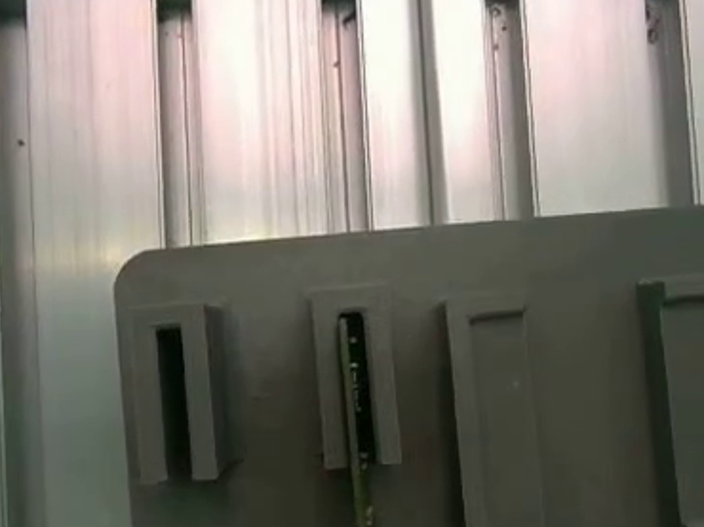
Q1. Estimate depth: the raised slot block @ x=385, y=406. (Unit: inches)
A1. Roughly 5.8 inches

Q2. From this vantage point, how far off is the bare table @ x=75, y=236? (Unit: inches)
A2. Roughly 7.0 inches

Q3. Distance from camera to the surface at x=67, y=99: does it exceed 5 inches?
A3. Yes

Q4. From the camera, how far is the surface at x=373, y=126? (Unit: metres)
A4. Roughly 0.185 metres

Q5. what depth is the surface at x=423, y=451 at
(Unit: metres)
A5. Roughly 0.166 metres

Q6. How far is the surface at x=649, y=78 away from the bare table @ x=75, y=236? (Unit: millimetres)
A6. Roughly 144 millimetres

